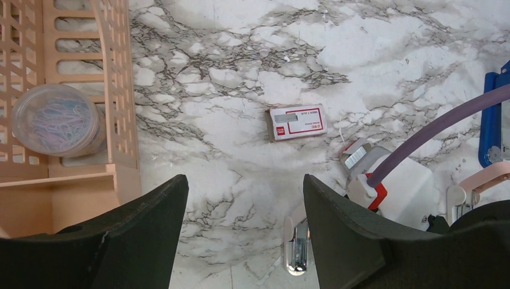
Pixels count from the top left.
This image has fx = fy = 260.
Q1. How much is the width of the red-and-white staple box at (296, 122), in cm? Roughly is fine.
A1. About 4 cm.

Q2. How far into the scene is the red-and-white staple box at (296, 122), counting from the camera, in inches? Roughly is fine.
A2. Its depth is about 12 in.

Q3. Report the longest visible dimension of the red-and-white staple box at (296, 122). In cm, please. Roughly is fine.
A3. About 7 cm.

